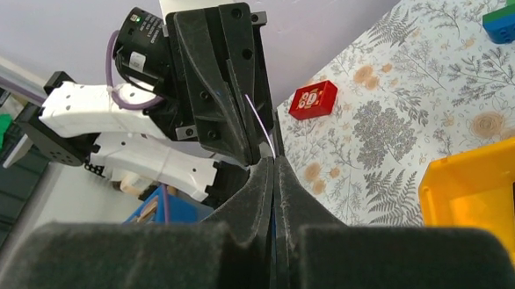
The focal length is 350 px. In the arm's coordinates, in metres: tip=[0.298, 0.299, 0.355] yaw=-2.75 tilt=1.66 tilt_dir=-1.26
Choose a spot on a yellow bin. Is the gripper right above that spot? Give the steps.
Yellow bin: at (466, 186)
Spot straight below the gripper: below the picture
Gap right in the picture ≈ 0.014 m
Gap up in the picture ≈ 0.147 m
Picture right, in the arm's axes = (cos(yaw), sin(yaw)) = (cos(-2.75), sin(-2.75)) = (-0.924, -0.382)
Picture up, in the arm's axes = (-sin(yaw), cos(yaw)) = (0.382, -0.924)
Move = gap right × picture right + gap up × picture up = 0.014 × (-0.924, -0.382) + 0.147 × (0.382, -0.924) = (0.043, -0.141) m
Target = tip + move = (0.298, 0.299) + (0.043, -0.141) = (0.341, 0.158) m
Distance to move = √(0.043² + (-0.141)²) = 0.147 m
Lined up (within 0.02 m)? 0.147 ≥ 0.02, so no
